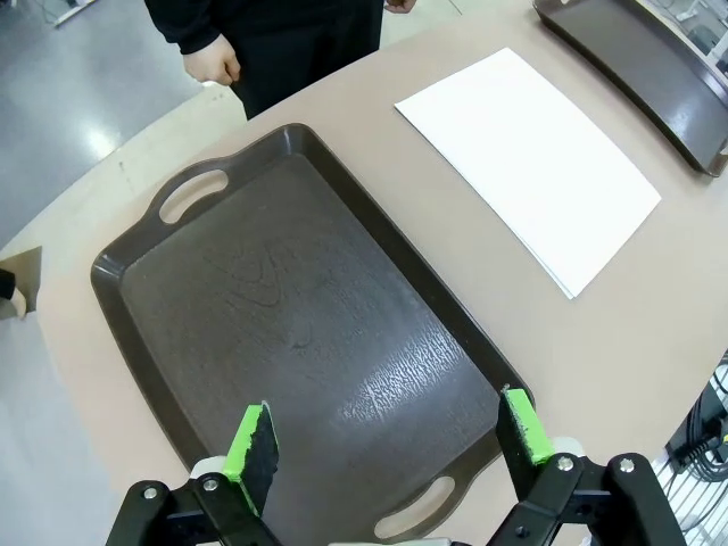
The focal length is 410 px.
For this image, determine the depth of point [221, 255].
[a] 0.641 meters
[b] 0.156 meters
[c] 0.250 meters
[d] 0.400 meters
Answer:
[d]
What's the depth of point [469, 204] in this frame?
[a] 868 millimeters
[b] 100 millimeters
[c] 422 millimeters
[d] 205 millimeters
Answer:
[c]
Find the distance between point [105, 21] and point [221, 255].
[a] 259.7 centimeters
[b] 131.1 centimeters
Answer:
[a]
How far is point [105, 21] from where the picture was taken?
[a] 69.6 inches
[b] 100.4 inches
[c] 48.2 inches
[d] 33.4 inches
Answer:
[a]
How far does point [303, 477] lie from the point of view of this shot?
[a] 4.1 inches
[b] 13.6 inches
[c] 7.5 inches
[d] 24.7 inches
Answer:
[b]
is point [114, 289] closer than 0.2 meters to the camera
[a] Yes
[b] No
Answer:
[b]
